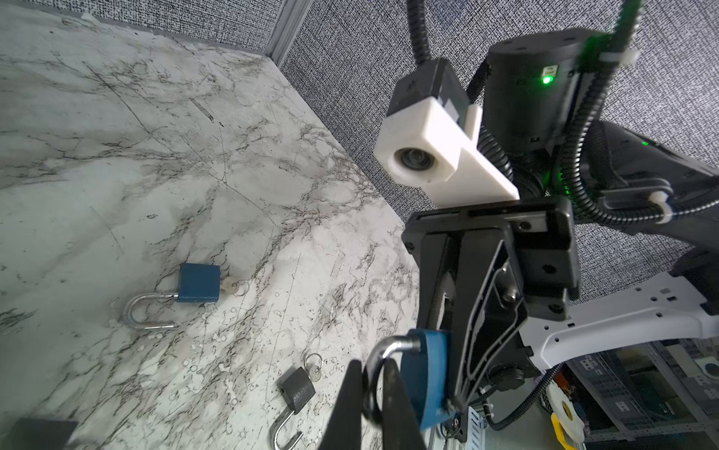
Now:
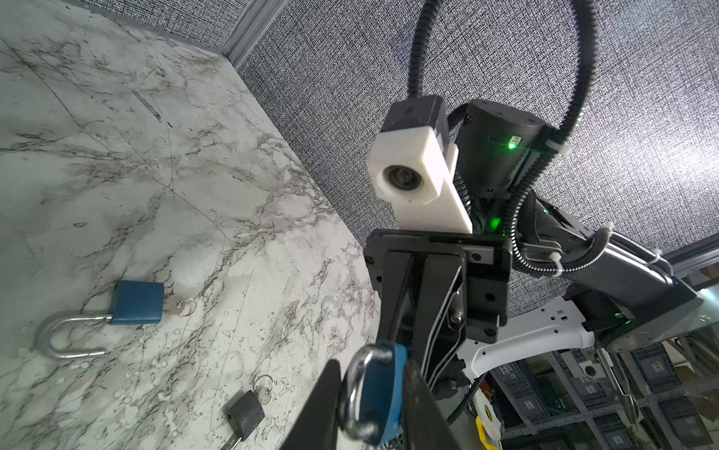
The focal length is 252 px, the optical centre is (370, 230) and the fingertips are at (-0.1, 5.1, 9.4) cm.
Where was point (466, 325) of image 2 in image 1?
[525, 302]
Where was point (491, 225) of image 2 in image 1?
[557, 177]
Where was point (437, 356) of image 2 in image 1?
[486, 339]
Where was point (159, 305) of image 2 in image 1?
[217, 286]
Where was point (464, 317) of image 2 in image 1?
[520, 294]
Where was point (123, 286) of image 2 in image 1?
[186, 268]
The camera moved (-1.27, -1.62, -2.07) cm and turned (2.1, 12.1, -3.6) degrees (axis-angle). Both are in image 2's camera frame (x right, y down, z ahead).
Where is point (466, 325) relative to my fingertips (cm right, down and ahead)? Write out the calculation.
Match in image 1: (525, 302)
Lens distortion: small, but non-square pixels can throw off triangulation
Depth ~ 17.4 cm
Right of the camera ~ 6.7 cm
Down from the camera ~ 6.1 cm
Offset = (right, down, depth) - fingertips = (6.7, 6.1, 17.4) - (-0.1, 5.1, 9.4) = (6.8, 1.0, 8.0) cm
Between the fingers? no
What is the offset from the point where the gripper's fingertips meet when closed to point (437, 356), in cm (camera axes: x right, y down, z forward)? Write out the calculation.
Match in image 1: (486, 339)
Lens distortion: small, but non-square pixels can throw off triangulation
Depth ~ 15.1 cm
Right of the camera ~ 4.0 cm
Down from the camera ~ 7.0 cm
Offset = (right, down, depth) - fingertips = (4.0, 7.0, 15.1) - (-0.1, 5.1, 9.4) = (4.1, 1.9, 5.7) cm
Between the fingers? no
